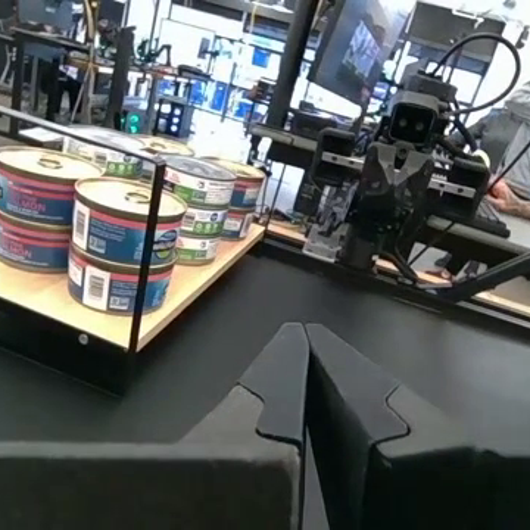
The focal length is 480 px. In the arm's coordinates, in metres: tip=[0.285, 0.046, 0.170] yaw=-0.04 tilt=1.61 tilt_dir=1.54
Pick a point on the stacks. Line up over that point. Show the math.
Stacks: at (122, 221)
Where the gripper would land: below the image
Error right in the image ≈ -0.098 m
Error up in the image ≈ 0.238 m
Image right, in the arm's axes = (cos(yaw), sin(yaw)) = (cos(-0.04), sin(-0.04)) = (0.999, -0.040)
Image up, in the arm's axes = (-sin(yaw), cos(yaw)) = (0.040, 0.999)
Move = error right * image right + error up * image up = -0.098 * (0.999, -0.040) + 0.238 * (0.040, 0.999) = (-0.088, 0.242) m
New position = tip + move = (0.285, 0.046) + (-0.088, 0.242) = (0.197, 0.288) m
Distance to move = sqrt((-0.088)^2 + 0.242^2) = 0.258 m
Already lined up (within 0.02 m)? 0.258 >= 0.02, so no
